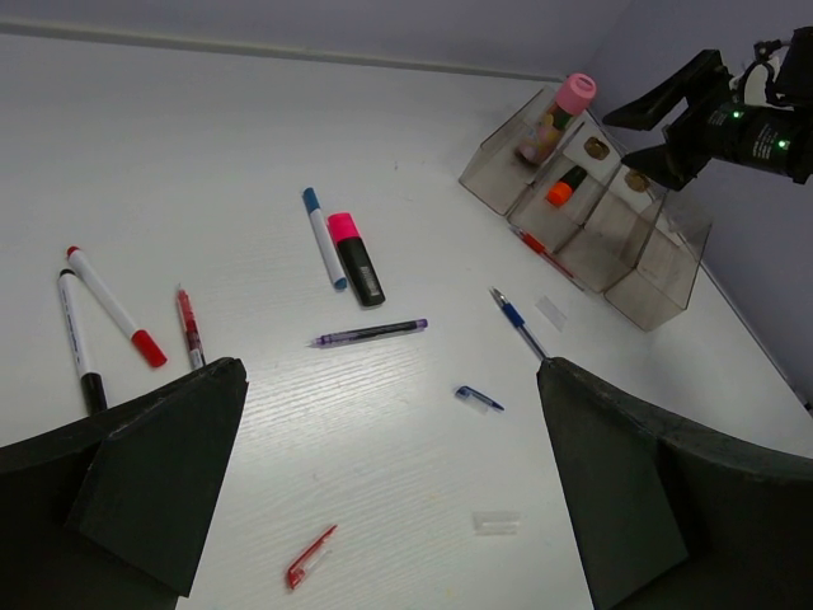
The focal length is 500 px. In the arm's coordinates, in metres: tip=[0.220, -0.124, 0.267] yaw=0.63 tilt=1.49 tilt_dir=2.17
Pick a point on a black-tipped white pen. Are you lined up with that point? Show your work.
Black-tipped white pen: at (69, 282)
Spot straight below the gripper: (267, 528)
Gap right in the image ~ -0.178 m
Gap up in the image ~ 0.162 m
Image right, in the arm's axes = (cos(yaw), sin(yaw)) = (cos(0.63), sin(0.63)) = (0.808, 0.589)
Image up, in the arm's axes = (-sin(yaw), cos(yaw)) = (-0.589, 0.808)
Move = gap right * image right + gap up * image up = -0.178 * (0.808, 0.589) + 0.162 * (-0.589, 0.808) = (-0.239, 0.026) m
Goal = tip + move = (0.220, -0.124) + (-0.239, 0.026) = (-0.019, -0.098) m
Length of the move = sqrt((-0.239)**2 + 0.026**2) = 0.240 m
Lined up (within 0.02 m)? 0.240 >= 0.02, so no
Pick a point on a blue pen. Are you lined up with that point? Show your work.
Blue pen: at (512, 314)
Spot straight below the gripper: (267, 528)
Gap right in the image ~ 0.228 m
Gap up in the image ~ 0.233 m
Image right, in the arm's axes = (cos(yaw), sin(yaw)) = (cos(0.63), sin(0.63)) = (0.808, 0.589)
Image up, in the arm's axes = (-sin(yaw), cos(yaw)) = (-0.589, 0.808)
Move = gap right * image right + gap up * image up = 0.228 * (0.808, 0.589) + 0.233 * (-0.589, 0.808) = (0.047, 0.323) m
Goal = tip + move = (0.220, -0.124) + (0.047, 0.323) = (0.267, 0.199) m
Length of the move = sqrt(0.047**2 + 0.323**2) = 0.326 m
Lined up (within 0.02 m)? 0.326 >= 0.02, so no
